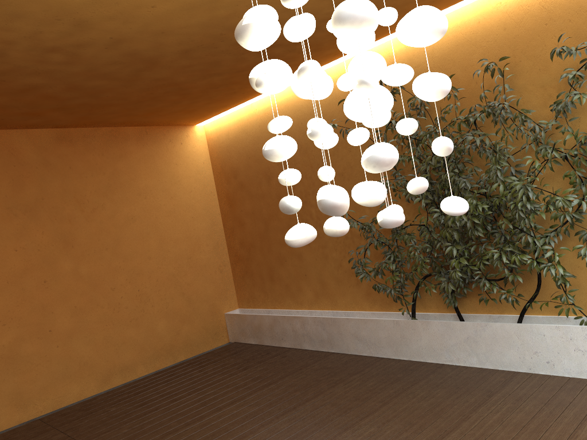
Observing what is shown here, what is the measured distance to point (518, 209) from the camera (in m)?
3.63

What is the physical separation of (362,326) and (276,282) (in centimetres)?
158

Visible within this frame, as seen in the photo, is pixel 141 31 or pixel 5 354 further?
pixel 5 354

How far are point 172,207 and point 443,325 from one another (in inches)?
147

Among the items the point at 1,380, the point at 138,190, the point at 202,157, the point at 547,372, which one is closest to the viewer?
the point at 547,372

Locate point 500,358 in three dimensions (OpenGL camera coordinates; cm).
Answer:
(169, -113, -414)

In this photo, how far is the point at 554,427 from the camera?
310 centimetres

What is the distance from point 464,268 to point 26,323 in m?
4.36

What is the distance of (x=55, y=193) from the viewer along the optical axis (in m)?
5.61

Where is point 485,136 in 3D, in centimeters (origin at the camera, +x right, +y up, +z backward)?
(148, 65, -393)

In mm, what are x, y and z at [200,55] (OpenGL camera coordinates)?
(-763, 1354, -4190)

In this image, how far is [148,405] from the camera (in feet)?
16.1

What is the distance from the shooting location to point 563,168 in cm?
382

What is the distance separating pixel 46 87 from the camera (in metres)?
4.25

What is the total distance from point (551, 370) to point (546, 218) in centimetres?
116

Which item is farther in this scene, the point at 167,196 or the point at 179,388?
the point at 167,196

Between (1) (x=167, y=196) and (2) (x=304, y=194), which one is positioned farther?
(1) (x=167, y=196)

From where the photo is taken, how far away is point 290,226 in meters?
6.08

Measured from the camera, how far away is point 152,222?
635 cm

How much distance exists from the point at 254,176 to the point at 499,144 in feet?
10.8

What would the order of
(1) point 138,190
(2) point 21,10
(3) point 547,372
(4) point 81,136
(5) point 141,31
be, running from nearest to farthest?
(2) point 21,10
(5) point 141,31
(3) point 547,372
(4) point 81,136
(1) point 138,190

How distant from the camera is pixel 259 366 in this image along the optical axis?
18.0ft

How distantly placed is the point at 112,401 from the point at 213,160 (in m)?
3.31
